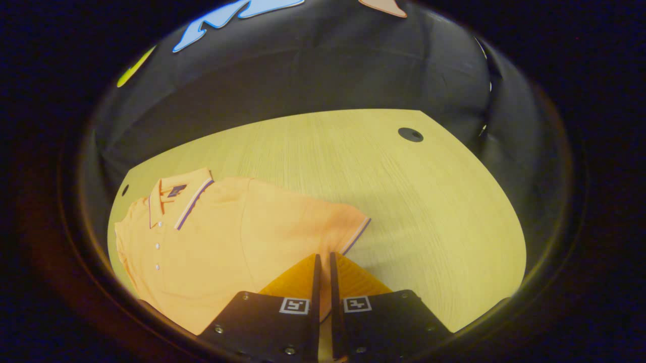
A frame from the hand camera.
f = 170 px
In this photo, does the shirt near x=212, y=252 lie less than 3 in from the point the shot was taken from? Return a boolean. False
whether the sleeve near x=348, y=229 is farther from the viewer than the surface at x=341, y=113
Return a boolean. False
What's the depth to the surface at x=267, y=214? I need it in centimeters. 17.4 cm
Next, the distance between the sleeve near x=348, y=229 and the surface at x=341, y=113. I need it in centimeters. 28.7 cm
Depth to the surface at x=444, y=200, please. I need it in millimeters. 171 mm
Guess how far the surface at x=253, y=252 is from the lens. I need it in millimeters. 146 mm
